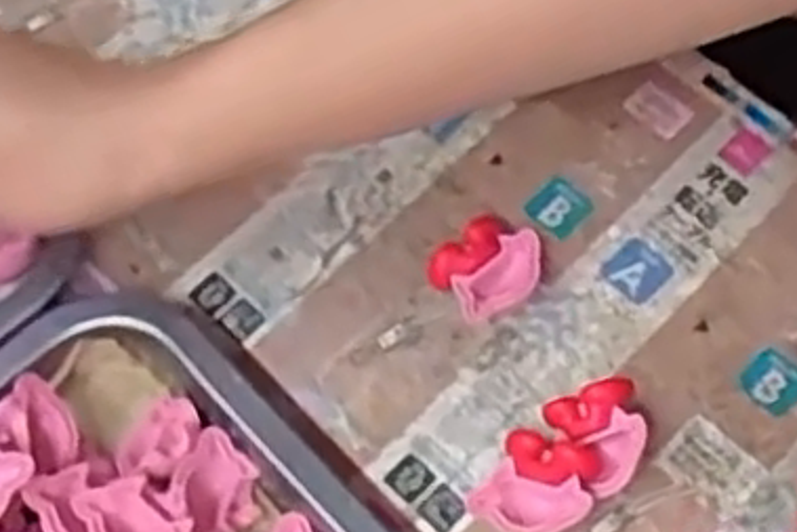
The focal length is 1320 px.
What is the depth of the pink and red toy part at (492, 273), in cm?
44.3
